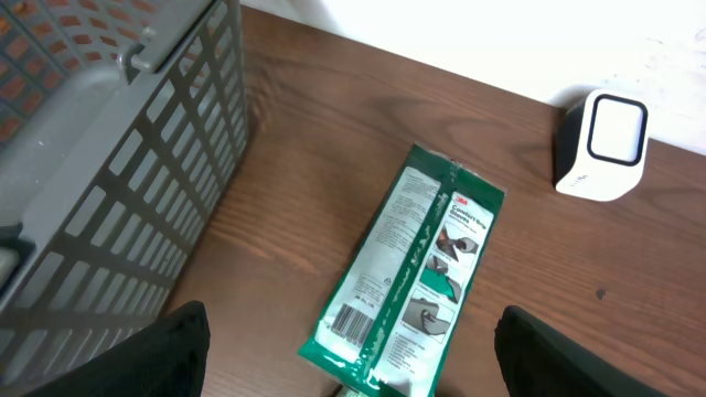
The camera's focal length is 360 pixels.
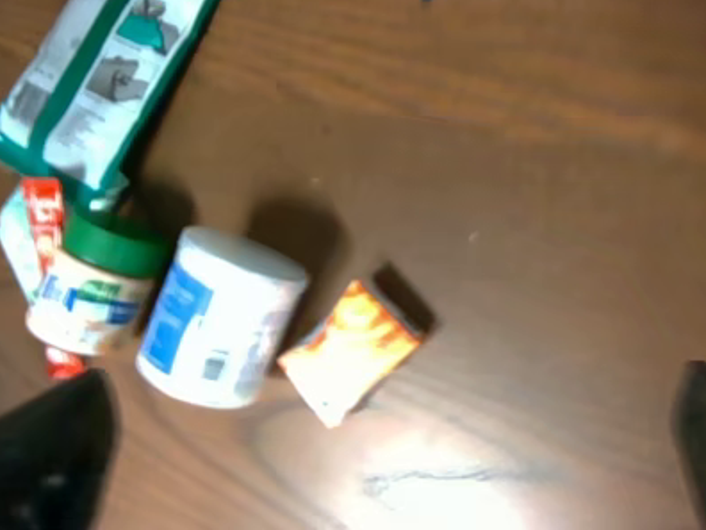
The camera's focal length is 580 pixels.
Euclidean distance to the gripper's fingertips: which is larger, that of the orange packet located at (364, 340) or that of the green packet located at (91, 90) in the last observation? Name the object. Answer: green packet
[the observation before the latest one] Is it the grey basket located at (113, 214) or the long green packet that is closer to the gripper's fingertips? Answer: grey basket
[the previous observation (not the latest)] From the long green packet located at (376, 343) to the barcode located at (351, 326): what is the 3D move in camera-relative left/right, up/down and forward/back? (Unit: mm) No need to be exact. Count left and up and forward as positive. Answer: +26, +17, +3
